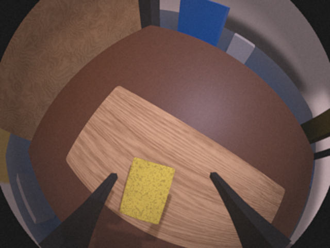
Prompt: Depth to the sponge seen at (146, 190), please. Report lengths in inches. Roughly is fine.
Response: 6 in.

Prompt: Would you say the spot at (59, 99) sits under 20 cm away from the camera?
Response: No.

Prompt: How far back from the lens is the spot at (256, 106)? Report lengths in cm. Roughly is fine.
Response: Depth: 24 cm.

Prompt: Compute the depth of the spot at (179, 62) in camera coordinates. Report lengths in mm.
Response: Its depth is about 281 mm.

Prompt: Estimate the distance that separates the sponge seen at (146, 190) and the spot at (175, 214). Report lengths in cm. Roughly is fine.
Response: About 8 cm, straight-line.

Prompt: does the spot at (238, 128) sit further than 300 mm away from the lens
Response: No.

